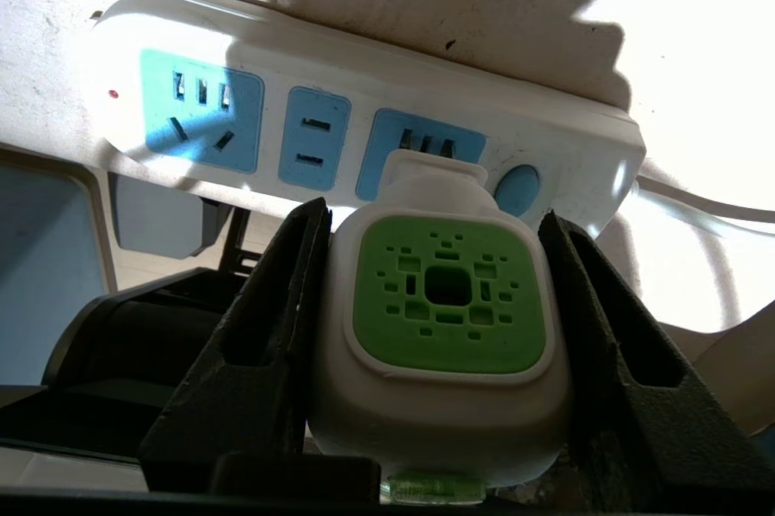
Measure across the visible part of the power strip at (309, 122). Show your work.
Physical span: about 16.8 cm
Edges: (90, 60), (615, 210)
Apparent span = sqrt((615 - 90)^2 + (210 - 60)^2) = 546 px
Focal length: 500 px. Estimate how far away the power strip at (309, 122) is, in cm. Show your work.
Depth = focal length * physical span / apparent span = 500 * 16.8 / 546 = 15.4 cm
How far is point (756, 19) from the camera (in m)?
0.151
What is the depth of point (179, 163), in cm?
16.2
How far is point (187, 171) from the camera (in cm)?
16.3
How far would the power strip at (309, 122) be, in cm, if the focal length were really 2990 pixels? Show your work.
Depth = focal length * physical span / apparent span = 2990 * 16.8 / 546 = 92.0 cm
